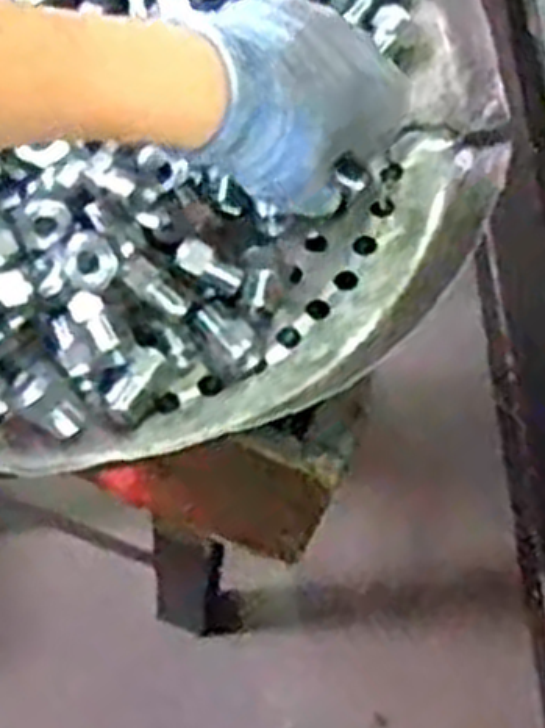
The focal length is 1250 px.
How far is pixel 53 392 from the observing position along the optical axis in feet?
1.626

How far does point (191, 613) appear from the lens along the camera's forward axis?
1037mm

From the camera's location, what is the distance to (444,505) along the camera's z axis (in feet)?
3.628

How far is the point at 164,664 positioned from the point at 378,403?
11.17 inches

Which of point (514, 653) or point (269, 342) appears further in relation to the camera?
point (514, 653)

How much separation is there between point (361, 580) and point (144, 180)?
639 mm

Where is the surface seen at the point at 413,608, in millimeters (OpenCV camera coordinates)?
(111, 195, 1042)

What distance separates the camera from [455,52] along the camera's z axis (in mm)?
584

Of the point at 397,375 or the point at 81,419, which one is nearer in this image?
the point at 81,419

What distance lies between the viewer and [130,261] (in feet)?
1.644

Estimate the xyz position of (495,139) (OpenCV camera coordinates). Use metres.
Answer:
(0.098, -0.099, 0.557)

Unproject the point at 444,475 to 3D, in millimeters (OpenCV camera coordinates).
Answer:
(146, 95, 1106)

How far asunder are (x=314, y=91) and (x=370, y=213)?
0.104 metres

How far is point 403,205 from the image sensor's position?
56.8 cm

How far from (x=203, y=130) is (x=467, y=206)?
0.504ft

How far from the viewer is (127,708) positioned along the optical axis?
3.345 feet

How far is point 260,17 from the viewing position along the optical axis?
0.491 metres

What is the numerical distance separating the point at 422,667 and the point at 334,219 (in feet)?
1.835

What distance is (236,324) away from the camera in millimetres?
516

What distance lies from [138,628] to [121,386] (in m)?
0.565
